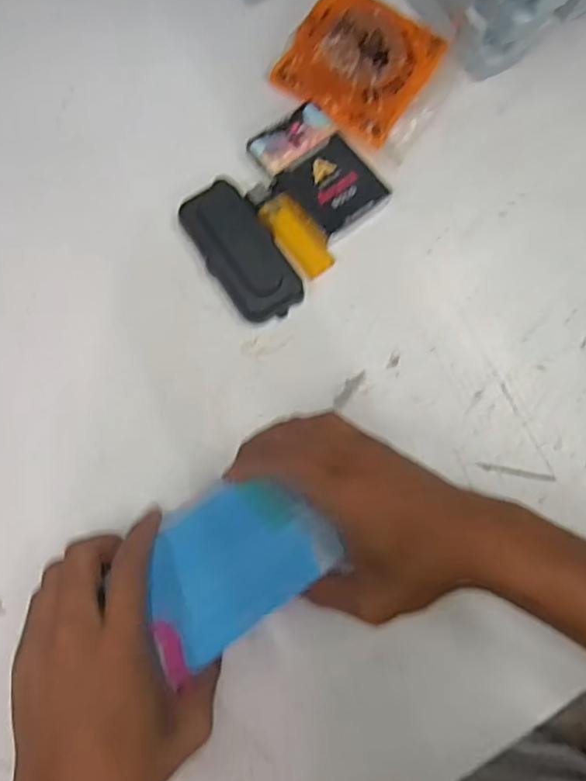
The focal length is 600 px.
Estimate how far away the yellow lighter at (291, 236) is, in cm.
44.5
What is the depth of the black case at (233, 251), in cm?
43.3
